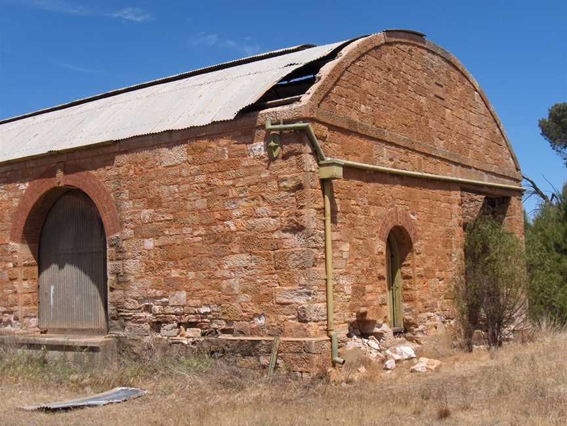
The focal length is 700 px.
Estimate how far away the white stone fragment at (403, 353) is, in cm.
1022.7
